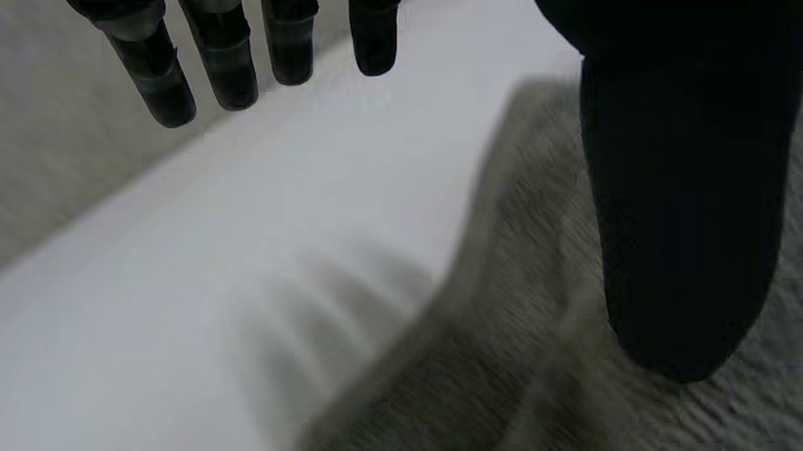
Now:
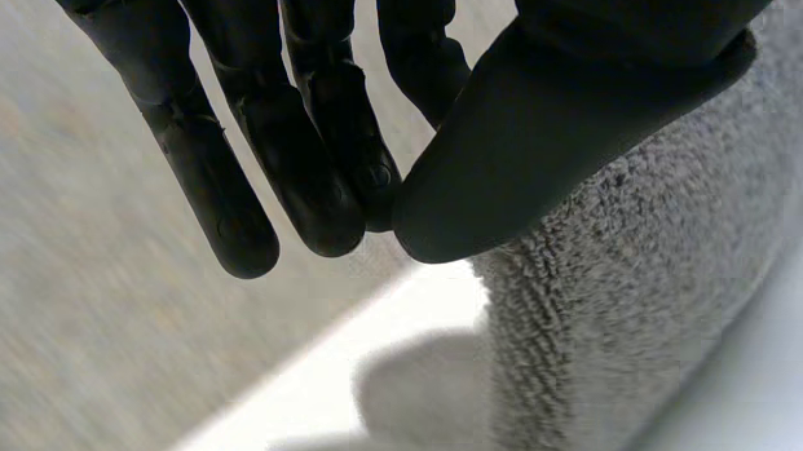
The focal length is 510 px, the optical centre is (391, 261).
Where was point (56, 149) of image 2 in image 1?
out of view
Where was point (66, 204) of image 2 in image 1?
out of view
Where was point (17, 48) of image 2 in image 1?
out of view
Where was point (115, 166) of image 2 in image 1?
out of view
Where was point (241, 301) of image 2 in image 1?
[85, 93]
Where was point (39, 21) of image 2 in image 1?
out of view
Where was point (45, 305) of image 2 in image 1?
out of view
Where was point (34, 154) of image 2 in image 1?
out of view
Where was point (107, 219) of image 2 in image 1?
out of view
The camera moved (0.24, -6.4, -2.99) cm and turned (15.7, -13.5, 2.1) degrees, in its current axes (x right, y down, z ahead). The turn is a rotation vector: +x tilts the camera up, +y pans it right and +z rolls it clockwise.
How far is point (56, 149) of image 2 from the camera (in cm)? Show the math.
In image 1: out of view, so can't triangulate
Depth by eye ≈ 59.6 cm
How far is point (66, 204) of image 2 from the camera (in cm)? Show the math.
In image 1: out of view, so can't triangulate
Depth by eye ≈ 60.4 cm
